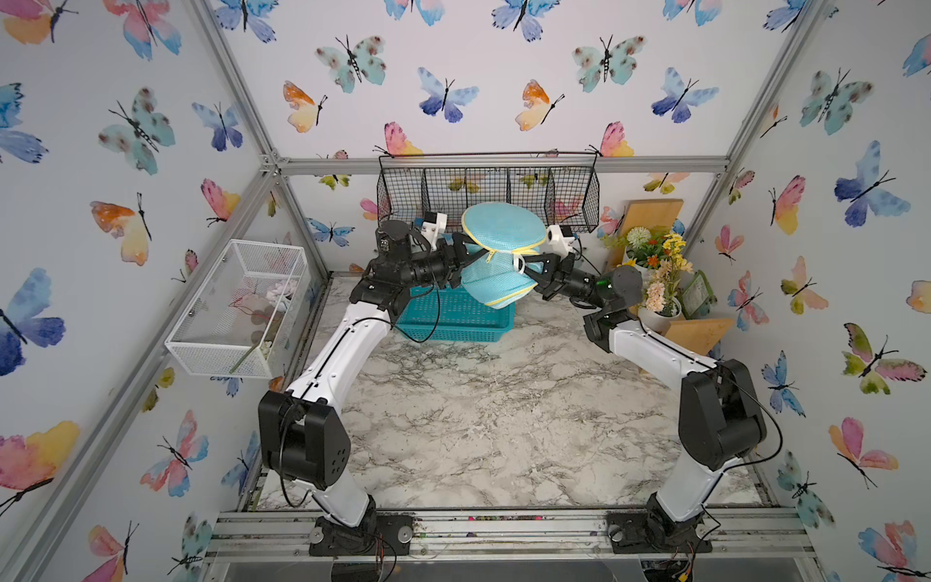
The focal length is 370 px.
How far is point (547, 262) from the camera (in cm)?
68.7
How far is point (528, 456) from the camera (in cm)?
85.7
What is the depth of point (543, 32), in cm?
75.9
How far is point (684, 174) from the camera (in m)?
1.008
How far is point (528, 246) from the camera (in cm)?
67.5
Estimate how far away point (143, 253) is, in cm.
63.3
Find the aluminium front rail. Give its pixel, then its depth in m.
(757, 533), 0.763 m
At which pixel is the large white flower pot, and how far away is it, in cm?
(650, 242), 99.4 cm
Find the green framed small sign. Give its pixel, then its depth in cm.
(698, 292), 112.6 cm
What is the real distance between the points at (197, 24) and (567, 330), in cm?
108.8
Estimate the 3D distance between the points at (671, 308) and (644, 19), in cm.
65.3
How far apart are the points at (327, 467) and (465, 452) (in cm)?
46.2
